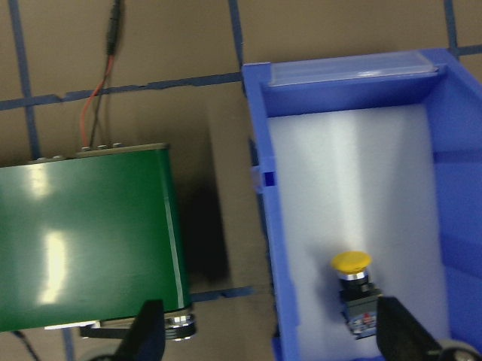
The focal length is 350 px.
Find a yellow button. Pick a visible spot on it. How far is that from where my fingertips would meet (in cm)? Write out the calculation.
Where the fingertips would meet: at (269, 309), depth: about 16.0 cm
Yellow button: at (350, 262), depth: about 34.7 cm
Ahead = object depth - fingertip depth = 34.7 - 16.0 = 18.7 cm
Right of the fingertips: about 9.4 cm
Down from the fingertips: about 2.4 cm
Straight-line distance = sqrt(ahead^2 + right^2 + down^2) = sqrt(18.7^2 + 9.4^2 + 2.4^2) = 21.1 cm
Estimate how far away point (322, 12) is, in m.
0.38
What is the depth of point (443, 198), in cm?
35.3
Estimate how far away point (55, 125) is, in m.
0.38
